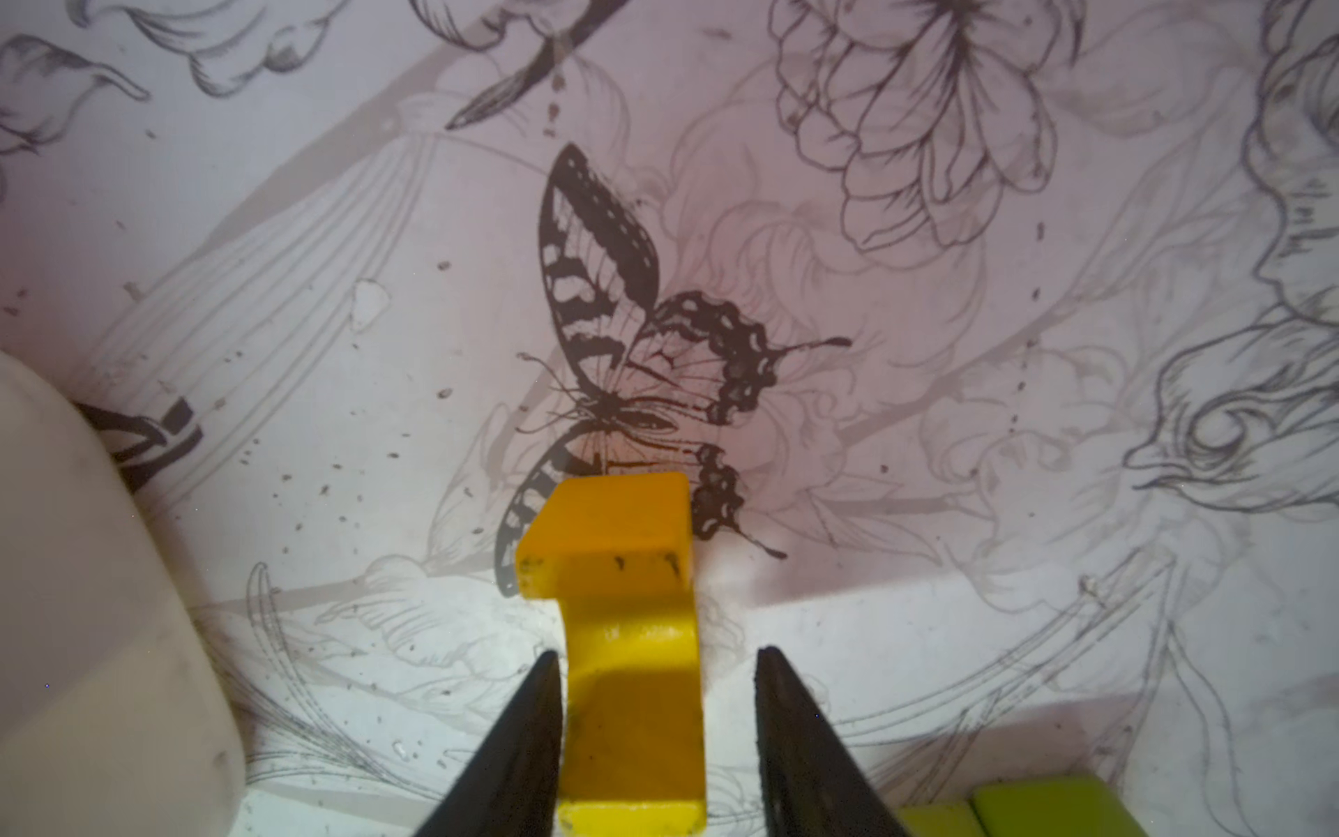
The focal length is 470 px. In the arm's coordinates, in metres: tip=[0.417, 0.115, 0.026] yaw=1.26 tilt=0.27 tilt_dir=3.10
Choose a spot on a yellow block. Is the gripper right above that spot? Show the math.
Yellow block: pixel (622, 580)
Spot straight below the gripper: (660, 678)
Error right in the image ≈ -0.005 m
Error up in the image ≈ 0.027 m
Image right, in the arm's axes = (cos(yaw), sin(yaw)) = (cos(1.26), sin(1.26)) = (0.306, 0.952)
Image up, in the arm's axes = (-sin(yaw), cos(yaw)) = (-0.952, 0.306)
Move = error right × image right + error up × image up = -0.005 × (0.306, 0.952) + 0.027 × (-0.952, 0.306) = (-0.027, 0.004) m
New position = tip + move = (0.417, 0.115) + (-0.027, 0.004) = (0.390, 0.119) m
Distance to move = √((-0.027)² + 0.004²) = 0.027 m
Lined up (within 0.02 m)? 0.027 ≥ 0.02, so no
